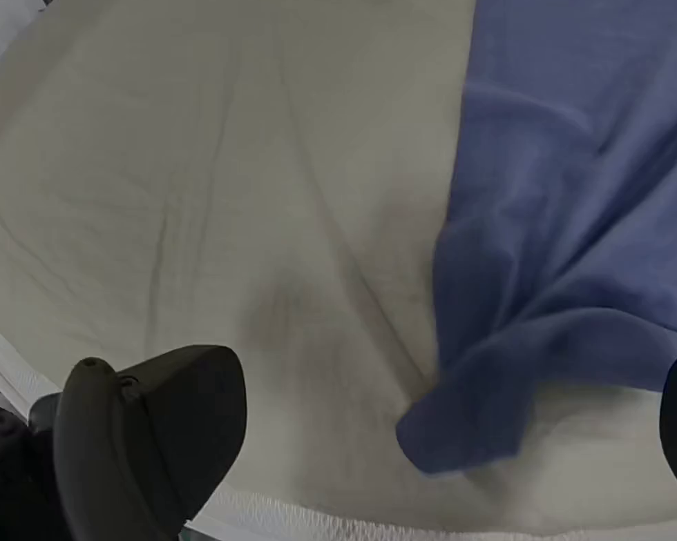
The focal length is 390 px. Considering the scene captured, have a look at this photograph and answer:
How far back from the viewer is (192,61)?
25.2cm

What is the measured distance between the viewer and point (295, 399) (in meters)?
0.16

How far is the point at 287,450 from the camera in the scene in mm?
151

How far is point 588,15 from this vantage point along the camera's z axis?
0.616 ft

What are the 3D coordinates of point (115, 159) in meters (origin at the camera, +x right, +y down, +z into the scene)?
(-0.152, -0.061, 0.233)

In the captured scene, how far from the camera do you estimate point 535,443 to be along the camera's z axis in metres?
0.14

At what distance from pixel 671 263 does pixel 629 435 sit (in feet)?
0.26

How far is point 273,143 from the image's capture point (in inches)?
7.99

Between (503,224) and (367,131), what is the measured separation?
0.09 metres

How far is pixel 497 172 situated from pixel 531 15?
13.8 centimetres

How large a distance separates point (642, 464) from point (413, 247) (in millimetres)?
136

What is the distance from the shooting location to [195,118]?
0.23 m

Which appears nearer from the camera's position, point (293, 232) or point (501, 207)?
point (501, 207)

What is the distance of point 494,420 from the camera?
0.452 feet

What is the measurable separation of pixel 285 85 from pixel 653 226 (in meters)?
0.21

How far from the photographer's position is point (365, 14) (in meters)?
0.23

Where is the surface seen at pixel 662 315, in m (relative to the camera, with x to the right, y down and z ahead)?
(0.131, 0.027, 0.125)

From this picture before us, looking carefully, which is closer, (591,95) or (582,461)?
(582,461)

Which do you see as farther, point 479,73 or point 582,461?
point 479,73

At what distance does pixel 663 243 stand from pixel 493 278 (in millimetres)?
82

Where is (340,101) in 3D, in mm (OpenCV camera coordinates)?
(-2, -92, 203)
